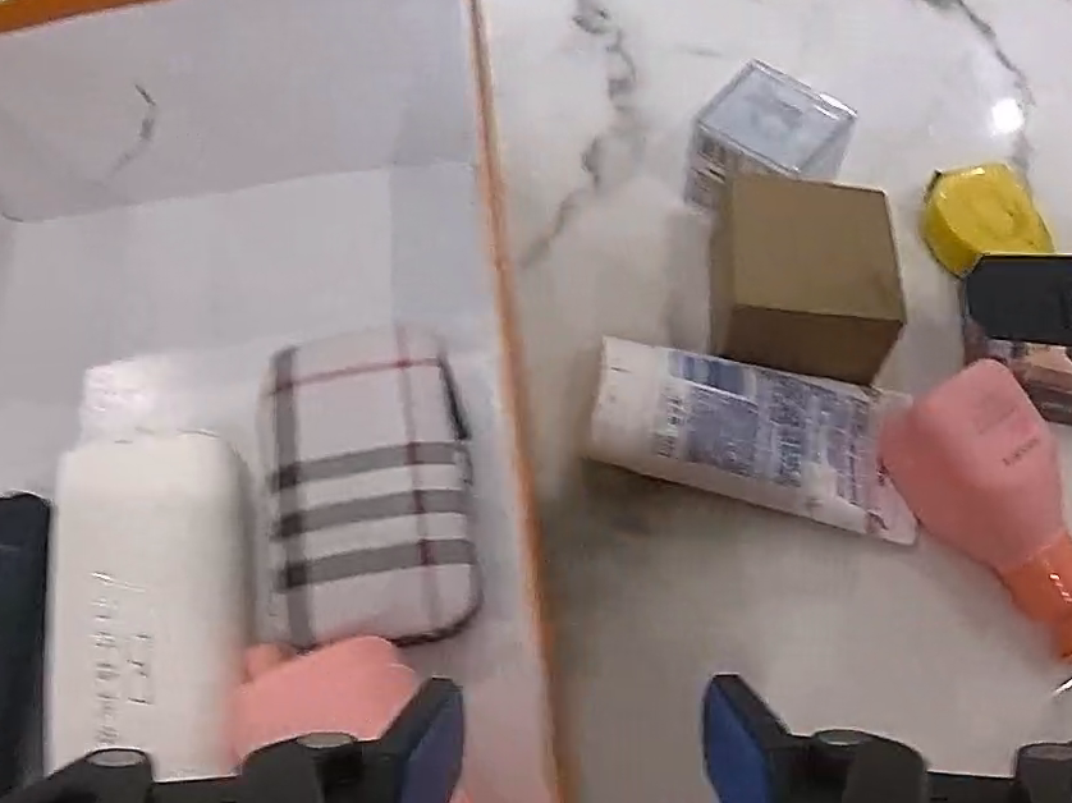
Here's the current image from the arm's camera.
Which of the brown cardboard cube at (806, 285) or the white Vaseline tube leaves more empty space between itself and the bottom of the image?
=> the brown cardboard cube
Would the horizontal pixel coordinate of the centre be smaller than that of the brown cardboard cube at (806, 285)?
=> yes
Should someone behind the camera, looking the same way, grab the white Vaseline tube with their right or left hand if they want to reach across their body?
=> left
